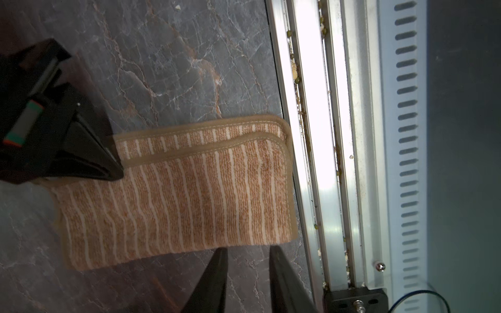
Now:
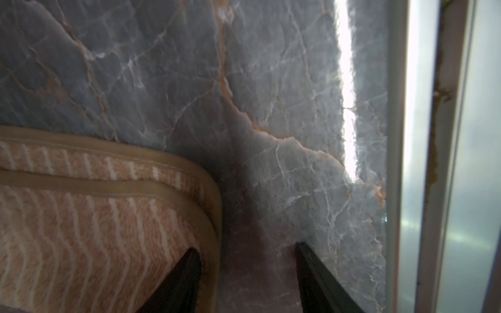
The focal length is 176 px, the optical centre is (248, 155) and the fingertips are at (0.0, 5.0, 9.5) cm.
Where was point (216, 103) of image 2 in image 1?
[213, 116]
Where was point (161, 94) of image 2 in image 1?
[188, 112]
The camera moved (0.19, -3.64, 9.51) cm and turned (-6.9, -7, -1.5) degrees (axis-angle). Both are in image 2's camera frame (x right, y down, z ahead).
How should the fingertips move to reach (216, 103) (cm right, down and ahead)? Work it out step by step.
In image 1: (213, 116)
Lens distortion: small
With the camera's turn undone = (213, 116) rotated by (6.9, 7, 1.5) degrees = (235, 93)
Shift in x = 235 - 216 = 19 px
Pixels from centre = 235 - 248 = -13 px
Depth = (focal length · move right - pixels from centre · move ahead) / shift = (176 · 0.19 - (-13) · 9.51) / 19 = (33.44 - (-123.63)) / 19 = 157.07 / 19 = 8.3 cm
Right of the camera = (x - centre x) · depth / focal length = (216 - 248) · 8.3 / 176 = -1.5 cm
Down from the camera = (y - centre y) · depth / focal length = (103 - 155) · 8.3 / 176 = -2.5 cm
Offset = (right, down, depth) - fingertips = (-1.5, -2.5, 8.3) - (0.0, 5.0, 9.5) = (-1.5, -7.5, -1.2) cm
Between the fingers? no
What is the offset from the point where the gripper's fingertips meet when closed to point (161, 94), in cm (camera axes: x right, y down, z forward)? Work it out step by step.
In image 1: (188, 112)
Lens distortion: small
With the camera's turn undone = (188, 112) rotated by (6.9, 7, 1.5) degrees = (211, 89)
Shift in x = 211 - 161 = 50 px
Pixels from centre = 211 - 248 = -37 px
Depth = (focal length · move right - pixels from centre · move ahead) / shift = (176 · 0.19 - (-37) · 9.51) / 50 = (33.44 - (-351.87)) / 50 = 385.31 / 50 = 7.7 cm
Right of the camera ≈ -3.8 cm
Down from the camera ≈ -2.5 cm
Offset = (right, down, depth) - fingertips = (-3.8, -2.5, 7.7) - (0.0, 5.0, 9.5) = (-3.8, -7.5, -1.8) cm
Between the fingers? no
